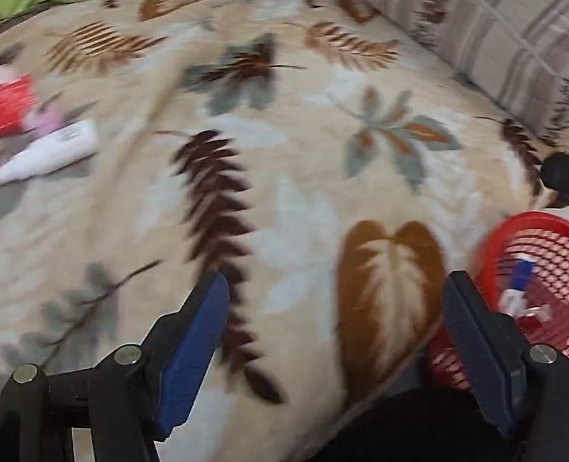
The photo places the spot at pixel (80, 194) at a depth of 26.9cm.
The direct distance between the spot at pixel (377, 42) and the spot at pixel (476, 309) works out to 52.8cm.
The actual distance between the spot at pixel (541, 254) and the spot at pixel (179, 289) is close to 36.0cm.
